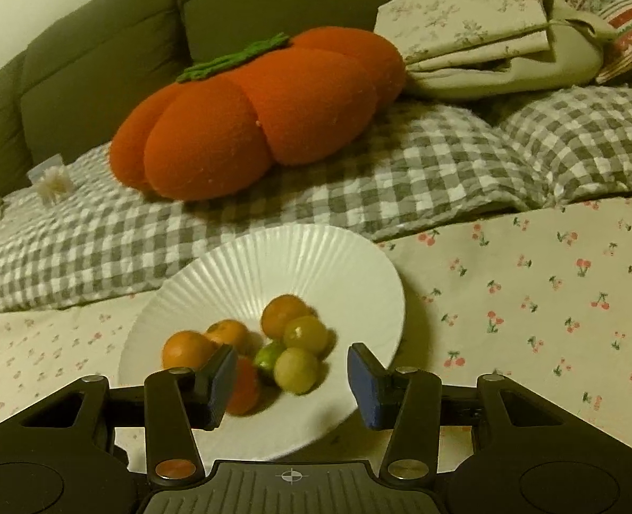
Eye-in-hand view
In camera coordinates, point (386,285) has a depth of 0.257 m.
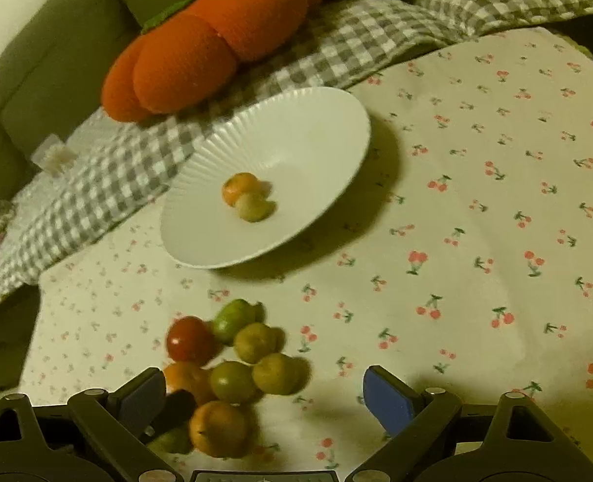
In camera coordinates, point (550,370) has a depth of 0.146 m.
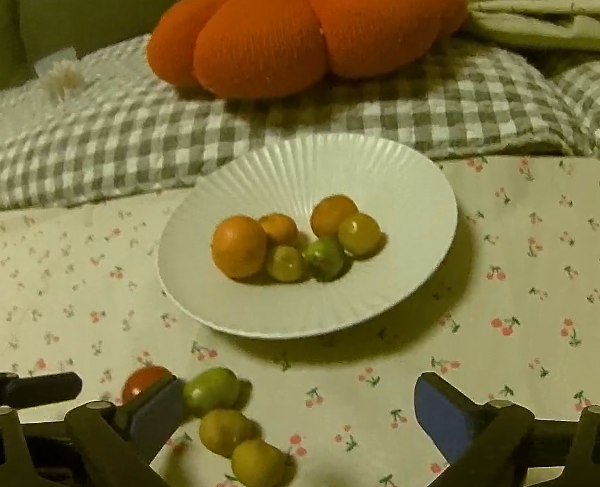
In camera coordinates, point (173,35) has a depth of 0.415 m.
